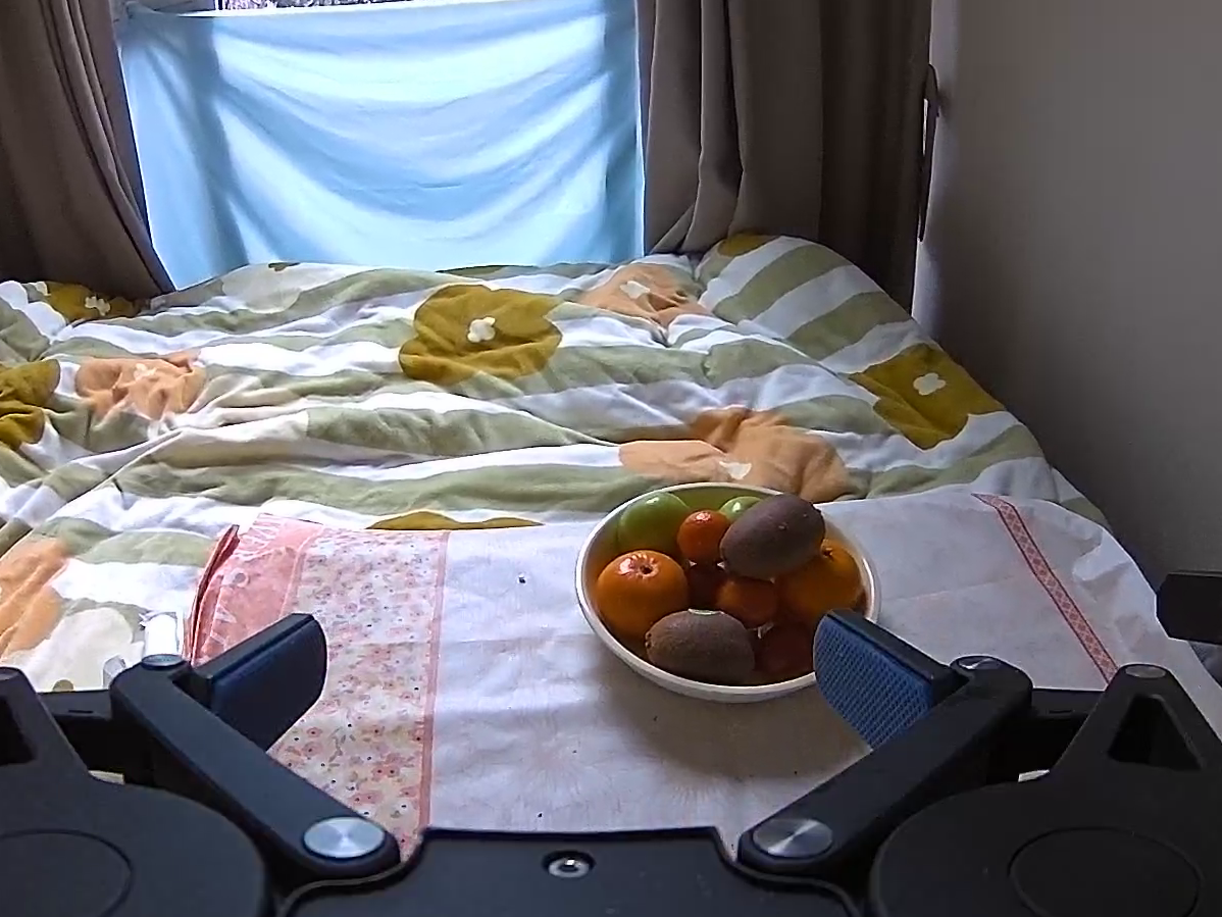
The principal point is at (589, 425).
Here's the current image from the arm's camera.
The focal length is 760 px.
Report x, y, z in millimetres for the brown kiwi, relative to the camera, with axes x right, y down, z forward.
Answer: (121, 53, 443)
